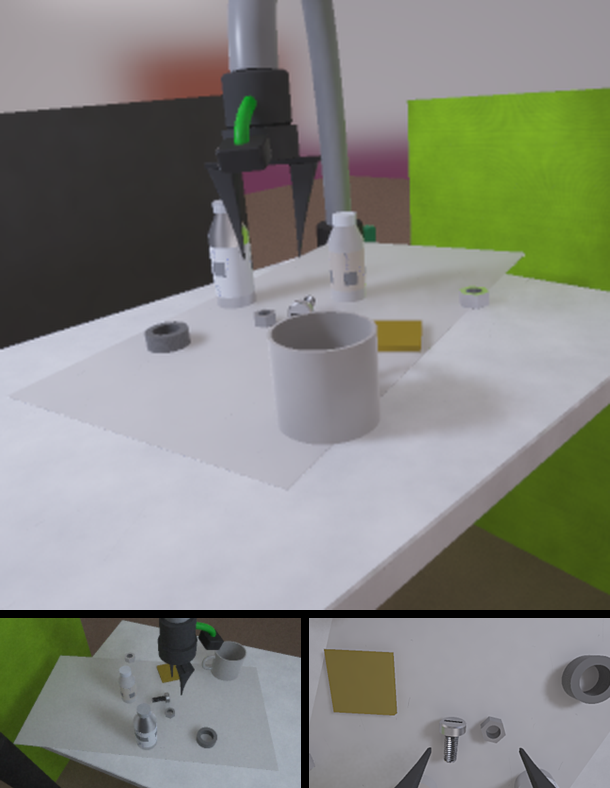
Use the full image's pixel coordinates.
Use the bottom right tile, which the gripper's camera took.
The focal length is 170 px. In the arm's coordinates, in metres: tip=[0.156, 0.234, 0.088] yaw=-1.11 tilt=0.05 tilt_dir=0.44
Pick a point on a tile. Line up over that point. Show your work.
Tile: at (361, 682)
Where the gripper would land: (474, 709)
Error right in the picture ≈ -0.126 m
Error up in the picture ≈ 0.035 m
Picture right, in the arm's axes = (cos(yaw), sin(yaw)) = (cos(-1.11), sin(-1.11)) = (0.445, -0.896)
Picture up, in the arm's axes = (-sin(yaw), cos(yaw)) = (0.896, 0.445)
Move = error right × picture right + error up × picture up = -0.126 × (0.445, -0.896) + 0.035 × (0.896, 0.445) = (-0.025, 0.128) m
New position = tip + move = (0.156, 0.234) + (-0.025, 0.128) = (0.131, 0.362) m
Length of the move = √((-0.025)² + 0.128²) = 0.130 m
Already lined up (within 0.02 m)? 0.130 ≥ 0.02, so no
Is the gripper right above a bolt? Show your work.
Bolt: at (451, 729)
Where the gripper would land: (474, 709)
Error right in the picture ≈ -0.024 m
Error up in the picture ≈ -0.013 m
Picture right, in the arm's axes = (cos(yaw), sin(yaw)) = (cos(-1.11), sin(-1.11)) = (0.445, -0.896)
Picture up, in the arm's axes = (-sin(yaw), cos(yaw)) = (0.896, 0.445)
Move = error right × picture right + error up × picture up = -0.024 × (0.445, -0.896) + (-0.013) × (0.896, 0.445) = (-0.022, 0.016) m
New position = tip + move = (0.156, 0.234) + (-0.022, 0.016) = (0.134, 0.250) m
Length of the move = √((-0.022)² + 0.016²) = 0.027 m
Lined up (within 0.02 m)? 0.027 ≥ 0.02, so no
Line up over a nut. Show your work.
Nut: at (495, 735)
Where the gripper would land: (474, 709)
Error right in the picture ≈ 0.025 m
Error up in the picture ≈ -0.030 m
Picture right, in the arm's axes = (cos(yaw), sin(yaw)) = (cos(-1.11), sin(-1.11)) = (0.445, -0.896)
Picture up, in the arm's axes = (-sin(yaw), cos(yaw)) = (0.896, 0.445)
Move = error right × picture right + error up × picture up = 0.025 × (0.445, -0.896) + (-0.030) × (0.896, 0.445) = (-0.016, -0.036) m
New position = tip + move = (0.156, 0.234) + (-0.016, -0.036) = (0.140, 0.198) m
Length of the move = √((-0.016)² + (-0.036)²) = 0.039 m
Already lined up (within 0.02 m)? 0.039 ≥ 0.02, so no
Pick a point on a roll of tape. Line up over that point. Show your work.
Roll of tape: at (603, 682)
Where the gripper would land: (474, 709)
Error right in the picture ≈ 0.139 m
Error up in the picture ≈ 0.034 m
Picture right, in the arm's axes = (cos(yaw), sin(yaw)) = (cos(-1.11), sin(-1.11)) = (0.445, -0.896)
Picture up, in the arm's axes = (-sin(yaw), cos(yaw)) = (0.896, 0.445)
Move = error right × picture right + error up × picture up = 0.139 × (0.445, -0.896) + 0.034 × (0.896, 0.445) = (0.092, -0.109) m
New position = tip + move = (0.156, 0.234) + (0.092, -0.109) = (0.248, 0.125) m
Length of the move = √(0.092² + (-0.109)²) = 0.143 m
Already lined up (within 0.02 m)? 0.143 ≥ 0.02, so no
